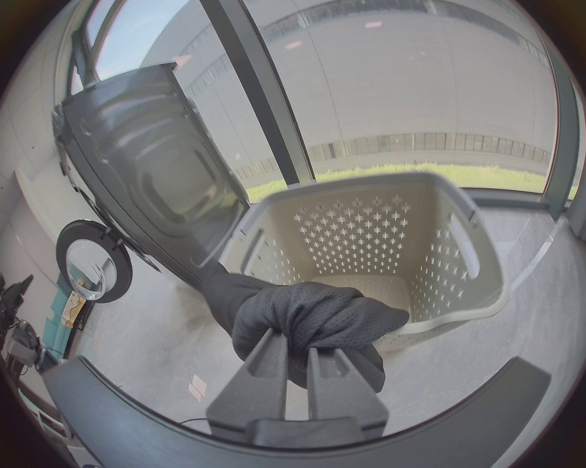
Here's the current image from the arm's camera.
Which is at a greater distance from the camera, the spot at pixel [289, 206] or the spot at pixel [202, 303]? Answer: the spot at pixel [202, 303]
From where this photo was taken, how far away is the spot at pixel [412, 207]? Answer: 27.0 centimetres
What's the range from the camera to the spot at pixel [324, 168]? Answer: 69.7 centimetres
